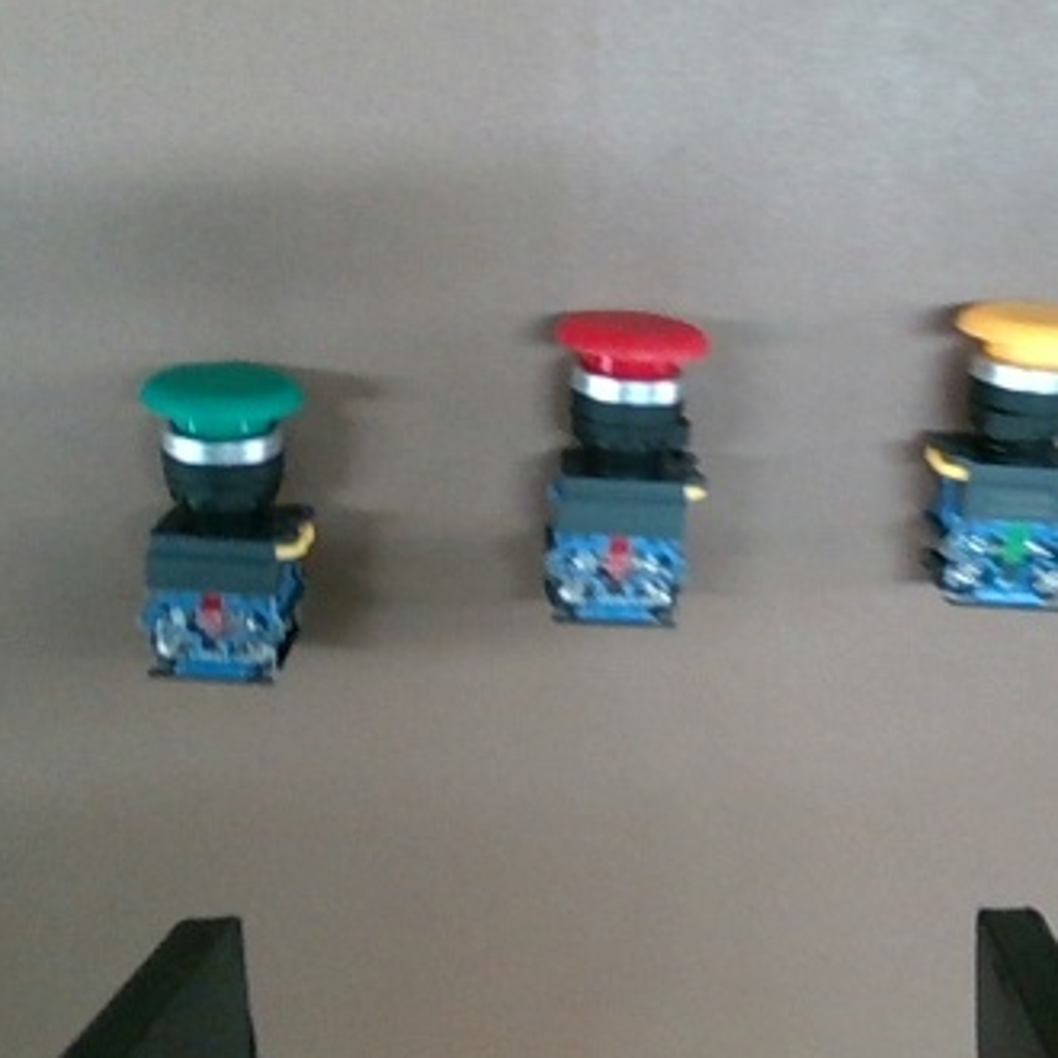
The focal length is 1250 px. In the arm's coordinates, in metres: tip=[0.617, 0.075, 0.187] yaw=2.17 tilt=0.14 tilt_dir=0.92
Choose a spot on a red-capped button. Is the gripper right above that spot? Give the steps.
Red-capped button: pixel (639, 347)
Where the gripper would land: (616, 562)
Error right in the image: about 0.008 m
Error up in the image: about 0.055 m
Image right, in the arm's axes = (cos(yaw), sin(yaw)) = (cos(2.17), sin(2.17)) = (-0.564, 0.826)
Image up, in the arm's axes = (-sin(yaw), cos(yaw)) = (-0.826, -0.564)
Move = error right * image right + error up * image up = 0.008 * (-0.564, 0.826) + 0.055 * (-0.826, -0.564) = (-0.050, -0.024) m
New position = tip + move = (0.617, 0.075) + (-0.050, -0.024) = (0.567, 0.051) m
Distance to move = sqrt((-0.050)^2 + (-0.024)^2) = 0.055 m
Lined up (within 0.02 m)? 0.055 >= 0.02, so no
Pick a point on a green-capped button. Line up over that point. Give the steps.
Green-capped button: pixel (219, 399)
Where the gripper would land: (616, 562)
Error right in the image: about -0.095 m
Error up in the image: about 0.045 m
Image right, in the arm's axes = (cos(yaw), sin(yaw)) = (cos(2.17), sin(2.17)) = (-0.564, 0.826)
Image up, in the arm's axes = (-sin(yaw), cos(yaw)) = (-0.826, -0.564)
Move = error right * image right + error up * image up = -0.095 * (-0.564, 0.826) + 0.045 * (-0.826, -0.564) = (0.016, -0.104) m
New position = tip + move = (0.617, 0.075) + (0.016, -0.104) = (0.633, -0.029) m
Distance to move = sqrt(0.016^2 + (-0.104)^2) = 0.105 m
Lined up before moving (within 0.02 m)? 0.105 >= 0.02, so no
